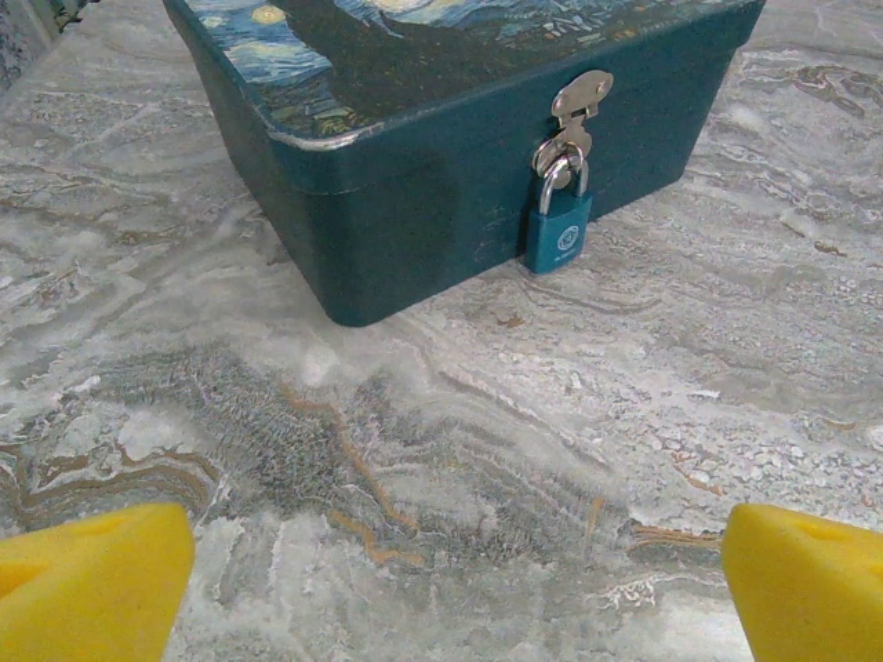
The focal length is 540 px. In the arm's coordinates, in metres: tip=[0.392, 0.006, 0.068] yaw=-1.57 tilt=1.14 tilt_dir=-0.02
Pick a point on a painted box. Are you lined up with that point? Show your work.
Painted box: at (384, 124)
Spot straight below the gripper: (438, 601)
Error right in the picture: about -0.017 m
Error up in the picture: about 0.085 m
Picture right, in the arm's axes = (cos(yaw), sin(yaw)) = (cos(-1.57), sin(-1.57)) = (0.001, -1.000)
Picture up, in the arm's axes = (-sin(yaw), cos(yaw)) = (1.000, 0.001)
Move = error right * picture right + error up * picture up = -0.017 * (0.001, -1.000) + 0.085 * (1.000, 0.001) = (0.085, 0.017) m
Goal = tip + move = (0.392, 0.006) + (0.085, 0.017) = (0.477, 0.023) m
Distance to move = sqrt(0.085^2 + 0.017^2) = 0.087 m
Lined up (within 0.02 m)? 0.087 >= 0.02, so no
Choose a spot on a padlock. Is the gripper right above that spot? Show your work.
Padlock: at (559, 217)
Spot straight below the gripper: (438, 601)
Error right in the picture: about 0.037 m
Error up in the picture: about 0.108 m
Picture right, in the arm's axes = (cos(yaw), sin(yaw)) = (cos(-1.57), sin(-1.57)) = (0.001, -1.000)
Picture up, in the arm's axes = (-sin(yaw), cos(yaw)) = (1.000, 0.001)
Move = error right * picture right + error up * picture up = 0.037 * (0.001, -1.000) + 0.108 * (1.000, 0.001) = (0.108, -0.037) m
Goal = tip + move = (0.392, 0.006) + (0.108, -0.037) = (0.500, -0.031) m
Distance to move = sqrt(0.108^2 + (-0.037)^2) = 0.114 m
Lined up (within 0.02 m)? 0.114 >= 0.02, so no
